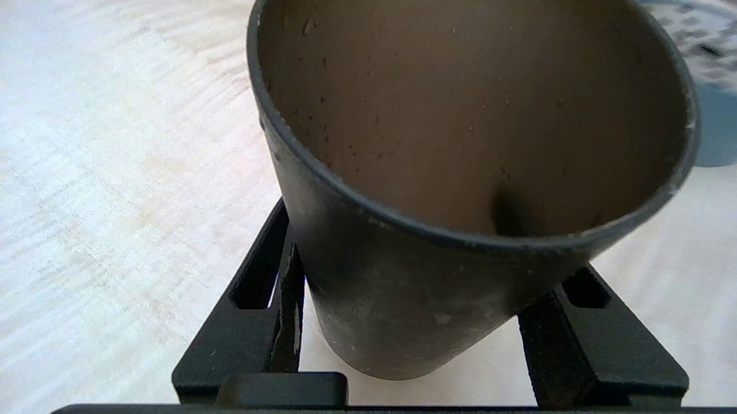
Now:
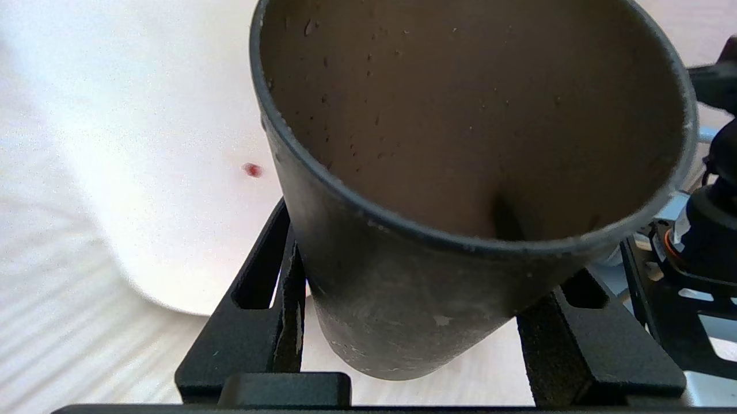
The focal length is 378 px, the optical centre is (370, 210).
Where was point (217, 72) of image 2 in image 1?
out of view
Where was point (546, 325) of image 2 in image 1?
on the gripper
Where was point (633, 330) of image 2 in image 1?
on the gripper
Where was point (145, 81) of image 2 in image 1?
out of view
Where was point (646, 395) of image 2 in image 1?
on the gripper
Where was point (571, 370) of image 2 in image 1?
on the gripper
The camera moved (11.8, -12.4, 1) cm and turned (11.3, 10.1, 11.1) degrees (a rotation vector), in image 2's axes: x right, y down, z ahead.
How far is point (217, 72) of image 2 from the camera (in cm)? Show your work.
Match in image 1: out of view, so can't triangulate
Depth by eye ~ 16.6 cm
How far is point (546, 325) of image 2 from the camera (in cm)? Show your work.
Match in image 1: it moves with the camera, so can't triangulate
Depth by eye ~ 11.4 cm
